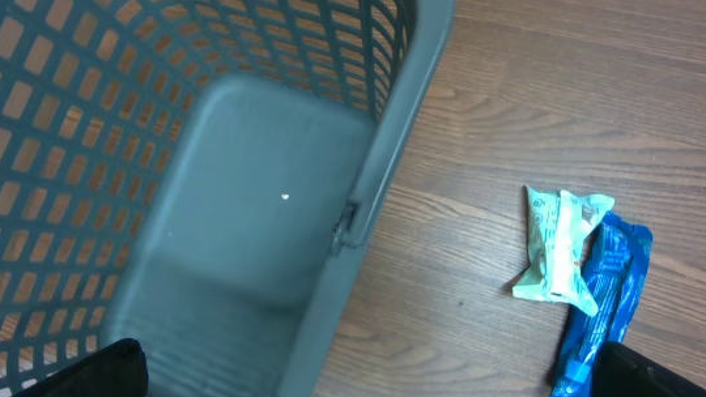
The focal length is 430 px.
What's the camera's distance to the basket at x=100, y=133? (in centimeters) Reply in plain English.
About 38.4cm from the camera.
The basket at x=100, y=133 is how far from the spot at pixel x=148, y=95? (in centimeters) Reply in plain English.
It's about 6.0cm.
Find the depth of the spot at pixel x=490, y=204. (in centimeters) Reply in plain English.
I'd say 45.8cm.
How much distance separates the camera from the spot at pixel x=161, y=374? (in centimeters) Reply in plain English.
Estimated at 45.7cm.
What distance is the spot at pixel x=556, y=346 from the camera at? (in centimeters) Reply in plain English.
It's about 42.5cm away.
Estimate how far from the lens the spot at pixel x=688, y=328 is. (in centimeters) Reply in plain English.
About 40.8cm from the camera.
Could you estimate how much farther the spot at pixel x=416, y=289 is from the camera than the spot at pixel x=344, y=33? (in centimeters) Reply in plain English.
About 13.5cm further away.
